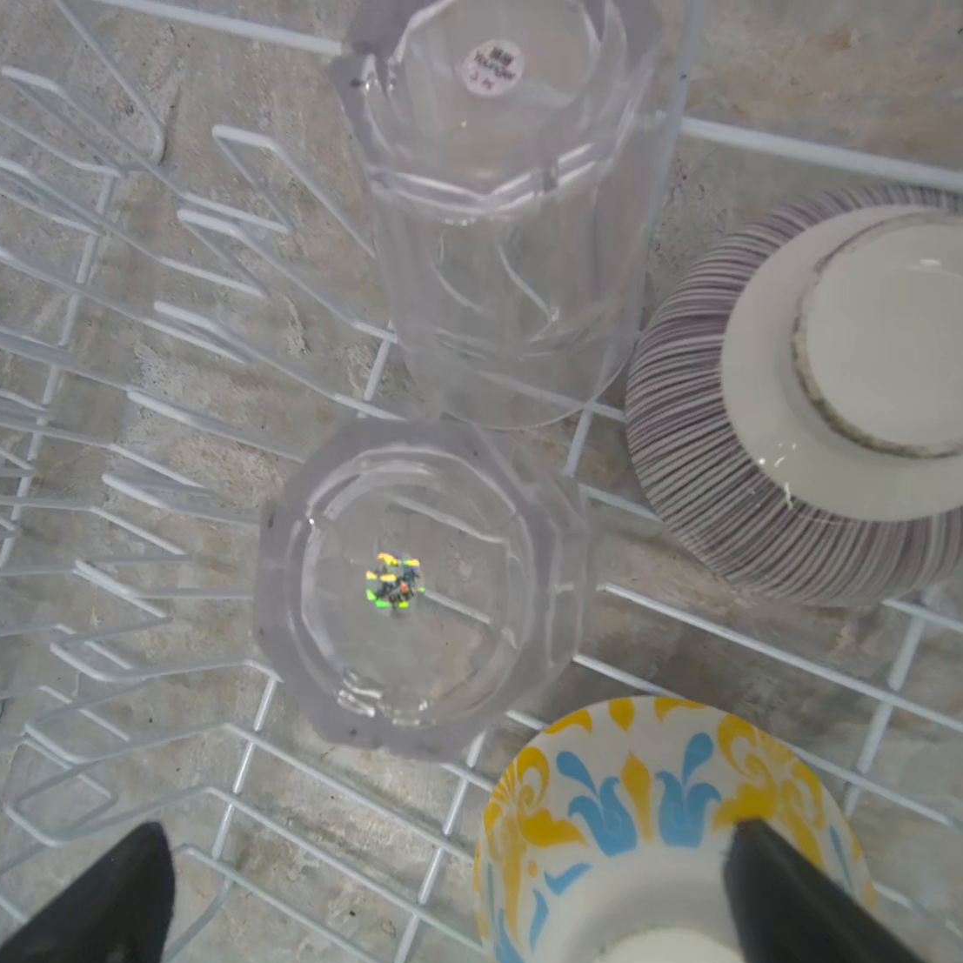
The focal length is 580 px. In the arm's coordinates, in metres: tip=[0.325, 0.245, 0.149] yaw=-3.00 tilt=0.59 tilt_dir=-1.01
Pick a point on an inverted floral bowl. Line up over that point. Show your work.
Inverted floral bowl: pixel (600, 814)
Where the gripper would land: (538, 686)
Gap right in the picture ≈ 0.024 m
Gap up in the picture ≈ -0.019 m
Picture right, in the arm's axes = (cos(yaw), sin(yaw)) = (cos(-3.00), sin(-3.00)) = (-0.990, -0.141)
Picture up, in the arm's axes = (-sin(yaw), cos(yaw)) = (0.141, -0.990)
Move = gap right · picture right + gap up · picture up = 0.024 · (-0.990, -0.141) + (-0.019) · (0.141, -0.990) = (-0.026, 0.015) m
New position = tip + move = (0.325, 0.245) + (-0.026, 0.015) = (0.299, 0.260) m
Distance to move = √((-0.026)² + 0.015²) = 0.030 m
Lined up before the move (within 0.02 m)? 0.030 ≥ 0.02, so no
